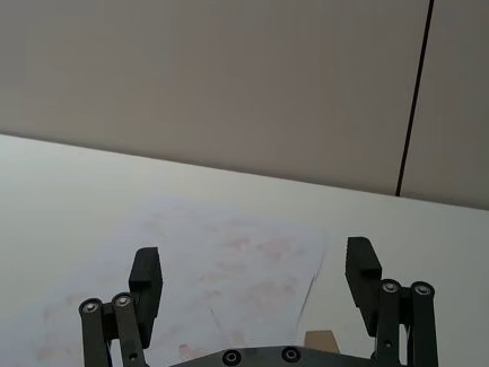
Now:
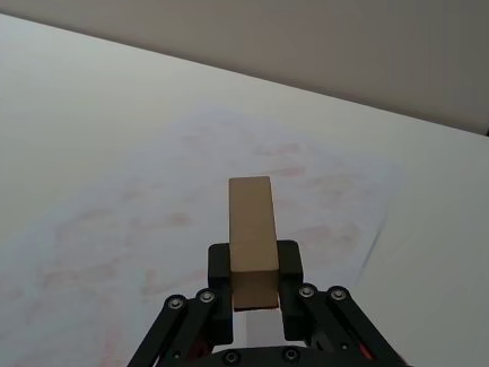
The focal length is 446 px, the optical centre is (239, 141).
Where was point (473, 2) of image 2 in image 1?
[362, 98]
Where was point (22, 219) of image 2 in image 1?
[15, 305]
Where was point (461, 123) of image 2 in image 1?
[370, 189]
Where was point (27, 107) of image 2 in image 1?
[6, 210]
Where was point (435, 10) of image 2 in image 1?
[336, 105]
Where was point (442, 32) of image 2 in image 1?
[343, 120]
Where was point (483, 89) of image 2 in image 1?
[382, 161]
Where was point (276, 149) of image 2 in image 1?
[225, 224]
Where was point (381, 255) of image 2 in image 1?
[315, 298]
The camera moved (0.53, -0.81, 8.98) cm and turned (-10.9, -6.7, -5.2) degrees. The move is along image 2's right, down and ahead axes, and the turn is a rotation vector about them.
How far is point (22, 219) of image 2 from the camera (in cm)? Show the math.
In image 1: (15, 305)
Lens distortion: small
Without the rotation = (15, 305) rotated by (10.9, 6.7, 5.2) degrees = (76, 192)
Parallax in x = 76 - 22 = 54 px
Pixels from centre = 76 - 239 = -163 px
Depth = (focal length * move right - pixels from centre * move ahead) / parallax = (446 * 0.53 - (-163) * 8.98) / 54 = (236.38 - (-1463.74)) / 54 = 1700.12 / 54 = 31.5 cm
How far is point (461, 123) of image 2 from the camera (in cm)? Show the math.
In image 1: (370, 189)
Lens distortion: small
Without the rotation = (370, 189) rotated by (10.9, 6.7, 5.2) degrees = (427, 119)
Parallax in x = 427 - 461 = -34 px
Pixels from centre = 427 - 239 = 188 px
Depth = (focal length * move right - pixels from centre * move ahead) / parallax = (446 * 0.53 - 188 * 8.98) / (-34) = (236.38 - 1688.24) / (-34) = -1451.86 / (-34) = 42.7 cm
